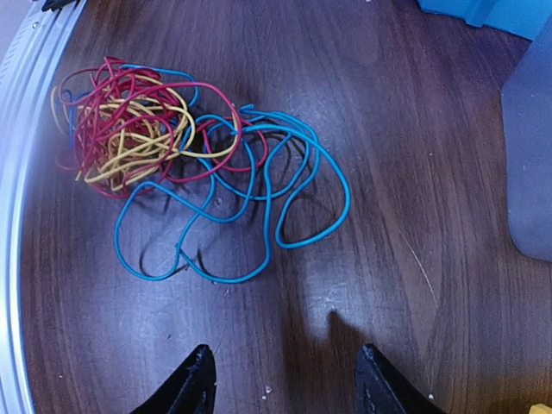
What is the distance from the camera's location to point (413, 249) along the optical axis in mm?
144

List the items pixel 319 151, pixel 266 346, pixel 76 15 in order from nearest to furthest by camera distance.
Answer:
pixel 266 346 → pixel 319 151 → pixel 76 15

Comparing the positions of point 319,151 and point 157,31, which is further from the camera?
point 157,31

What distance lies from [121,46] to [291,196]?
196 mm

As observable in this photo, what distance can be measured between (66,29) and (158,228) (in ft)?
0.869

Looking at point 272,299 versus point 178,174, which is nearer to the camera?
point 272,299

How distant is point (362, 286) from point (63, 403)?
0.702 ft

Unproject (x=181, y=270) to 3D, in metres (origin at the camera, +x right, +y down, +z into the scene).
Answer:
(-0.053, 0.035, 0.149)

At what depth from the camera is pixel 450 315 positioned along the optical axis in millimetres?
134

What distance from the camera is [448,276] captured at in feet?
0.456

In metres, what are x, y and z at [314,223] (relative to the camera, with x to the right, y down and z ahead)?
(0.018, 0.010, 0.151)

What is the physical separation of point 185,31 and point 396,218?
203 millimetres

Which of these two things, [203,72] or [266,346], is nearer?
[266,346]

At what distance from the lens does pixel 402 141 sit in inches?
6.29

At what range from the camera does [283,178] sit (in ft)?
0.519

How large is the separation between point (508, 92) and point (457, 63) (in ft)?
0.147

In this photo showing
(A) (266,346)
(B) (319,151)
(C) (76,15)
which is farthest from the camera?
(C) (76,15)

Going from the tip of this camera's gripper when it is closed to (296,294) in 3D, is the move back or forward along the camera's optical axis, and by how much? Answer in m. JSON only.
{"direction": "forward", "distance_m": 0.051}

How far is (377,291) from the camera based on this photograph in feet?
0.461

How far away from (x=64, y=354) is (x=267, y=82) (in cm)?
22.5

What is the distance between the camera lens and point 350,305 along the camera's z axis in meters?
0.140

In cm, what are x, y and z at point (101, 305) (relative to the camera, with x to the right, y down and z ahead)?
(-10.8, 6.1, 14.6)

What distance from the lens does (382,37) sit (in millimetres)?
181

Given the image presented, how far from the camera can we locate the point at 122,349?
139mm

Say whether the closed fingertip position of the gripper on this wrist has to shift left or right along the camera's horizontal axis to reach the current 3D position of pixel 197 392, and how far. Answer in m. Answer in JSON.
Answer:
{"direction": "left", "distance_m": 0.027}

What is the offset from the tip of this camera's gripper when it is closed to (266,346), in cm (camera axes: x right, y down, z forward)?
(-0.8, 1.7, 4.5)

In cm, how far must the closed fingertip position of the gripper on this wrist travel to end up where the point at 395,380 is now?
4.0
